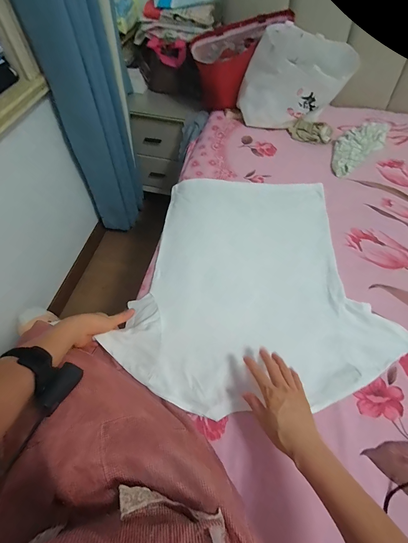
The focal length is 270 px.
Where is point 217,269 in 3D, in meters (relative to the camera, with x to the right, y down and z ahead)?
(0.034, -0.005, 0.658)

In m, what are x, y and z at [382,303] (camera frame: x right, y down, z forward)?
(0.430, 0.077, 0.638)

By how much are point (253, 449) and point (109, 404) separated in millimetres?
277

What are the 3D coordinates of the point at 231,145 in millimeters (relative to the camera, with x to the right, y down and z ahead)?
(92, -428, 902)

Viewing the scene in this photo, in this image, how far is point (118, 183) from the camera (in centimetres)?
119.2

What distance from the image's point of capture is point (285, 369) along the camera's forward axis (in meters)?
0.49

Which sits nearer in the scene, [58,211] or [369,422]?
[369,422]

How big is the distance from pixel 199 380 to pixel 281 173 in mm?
673

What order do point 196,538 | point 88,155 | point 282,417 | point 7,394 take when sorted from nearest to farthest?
1. point 196,538
2. point 7,394
3. point 282,417
4. point 88,155

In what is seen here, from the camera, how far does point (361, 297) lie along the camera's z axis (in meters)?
0.64

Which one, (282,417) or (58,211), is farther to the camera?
(58,211)

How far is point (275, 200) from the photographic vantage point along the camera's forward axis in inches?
30.74

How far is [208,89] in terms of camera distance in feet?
3.16

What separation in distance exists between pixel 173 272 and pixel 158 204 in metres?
0.80

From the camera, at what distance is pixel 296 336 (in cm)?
59.1

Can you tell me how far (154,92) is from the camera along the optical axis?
1108 millimetres

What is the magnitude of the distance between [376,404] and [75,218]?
1.24 m

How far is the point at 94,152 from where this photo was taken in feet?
3.43

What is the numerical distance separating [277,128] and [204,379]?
0.88 metres

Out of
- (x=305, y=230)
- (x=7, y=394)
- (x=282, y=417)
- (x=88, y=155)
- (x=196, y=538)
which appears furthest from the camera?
(x=88, y=155)

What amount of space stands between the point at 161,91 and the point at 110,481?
128.1 centimetres

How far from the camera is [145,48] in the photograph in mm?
1008

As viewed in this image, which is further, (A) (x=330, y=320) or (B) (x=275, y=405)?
(A) (x=330, y=320)
